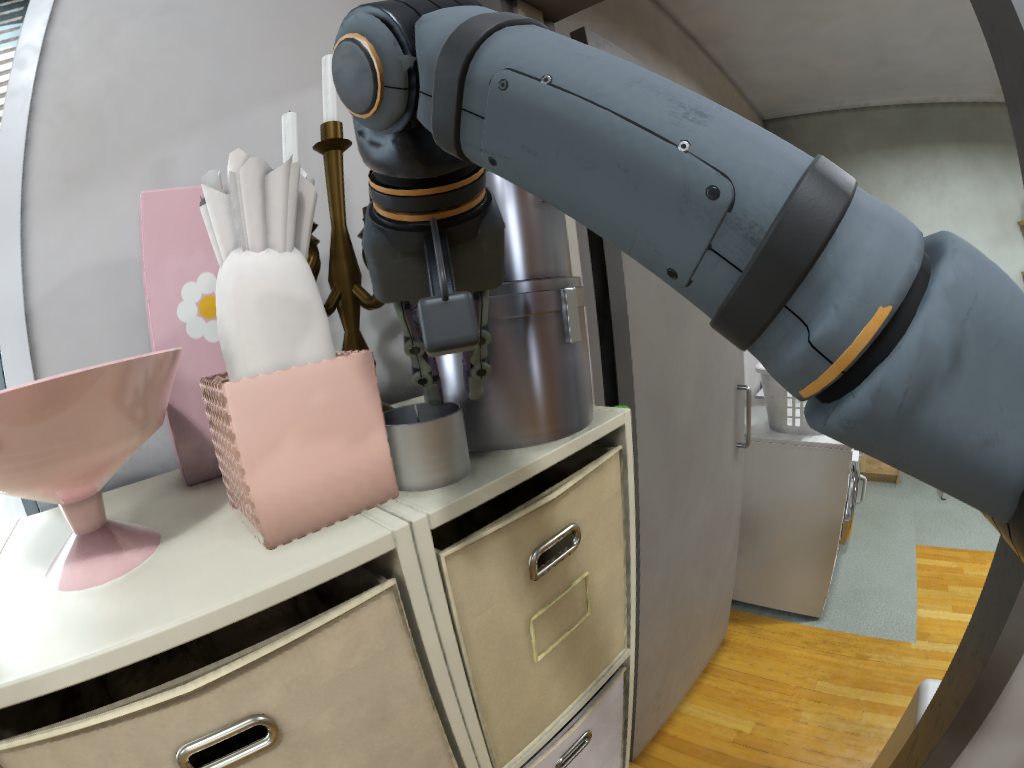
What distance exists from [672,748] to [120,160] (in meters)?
1.983

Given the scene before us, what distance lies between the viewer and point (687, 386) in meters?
1.092

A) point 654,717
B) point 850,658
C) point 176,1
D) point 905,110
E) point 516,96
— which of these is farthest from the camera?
point 905,110

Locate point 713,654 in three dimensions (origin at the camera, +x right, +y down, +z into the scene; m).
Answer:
(0.828, 1.111, 1.560)

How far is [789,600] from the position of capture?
166.4 cm

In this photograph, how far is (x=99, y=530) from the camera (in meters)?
0.227

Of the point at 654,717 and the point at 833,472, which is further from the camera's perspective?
the point at 833,472

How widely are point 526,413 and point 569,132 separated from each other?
293mm

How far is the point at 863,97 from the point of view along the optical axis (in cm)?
212.7

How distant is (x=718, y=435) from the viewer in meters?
1.281

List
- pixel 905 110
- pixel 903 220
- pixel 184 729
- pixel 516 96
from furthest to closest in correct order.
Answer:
pixel 905 110
pixel 184 729
pixel 516 96
pixel 903 220

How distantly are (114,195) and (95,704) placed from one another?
1.878 ft

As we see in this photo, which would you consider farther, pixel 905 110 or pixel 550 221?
pixel 905 110

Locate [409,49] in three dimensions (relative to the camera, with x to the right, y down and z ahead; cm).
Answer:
(-4.0, -13.2, 14.7)

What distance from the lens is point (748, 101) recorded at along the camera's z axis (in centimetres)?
252.4

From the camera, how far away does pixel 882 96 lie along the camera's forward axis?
6.675 ft

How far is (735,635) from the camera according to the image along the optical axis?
1649mm

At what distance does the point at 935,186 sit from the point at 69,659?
4.072 metres

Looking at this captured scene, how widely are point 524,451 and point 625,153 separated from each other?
306 millimetres

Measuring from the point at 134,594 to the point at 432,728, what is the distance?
0.253m

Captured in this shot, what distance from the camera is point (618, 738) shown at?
57.4 cm

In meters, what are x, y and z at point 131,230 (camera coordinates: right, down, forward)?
(-0.453, -0.183, 0.401)

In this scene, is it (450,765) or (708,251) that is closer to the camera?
(708,251)
